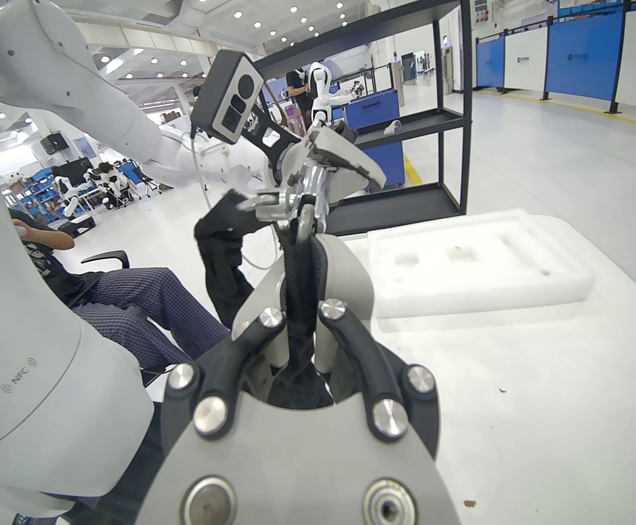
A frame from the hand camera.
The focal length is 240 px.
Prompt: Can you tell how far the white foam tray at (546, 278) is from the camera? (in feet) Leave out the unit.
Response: 1.0

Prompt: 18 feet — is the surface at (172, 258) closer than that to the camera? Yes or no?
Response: Yes

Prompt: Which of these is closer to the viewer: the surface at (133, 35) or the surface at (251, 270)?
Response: surface at (251, 270)

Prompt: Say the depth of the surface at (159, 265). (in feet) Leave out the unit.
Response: 7.2

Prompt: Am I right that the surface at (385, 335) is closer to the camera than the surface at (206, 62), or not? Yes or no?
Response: Yes

